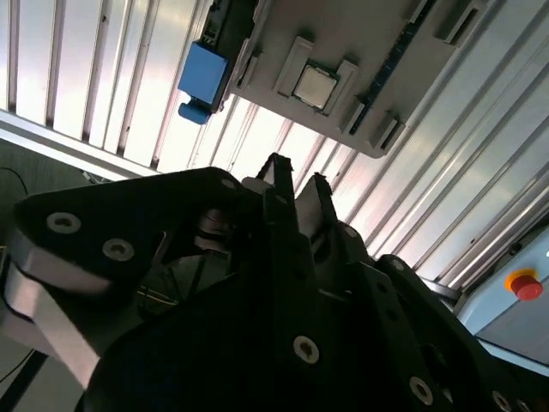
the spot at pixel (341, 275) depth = 106mm.
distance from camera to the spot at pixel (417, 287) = 110mm.
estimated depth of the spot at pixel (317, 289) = 81mm.
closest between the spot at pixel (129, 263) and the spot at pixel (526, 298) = The spot at pixel (129, 263).
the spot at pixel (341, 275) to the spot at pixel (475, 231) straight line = 389mm.
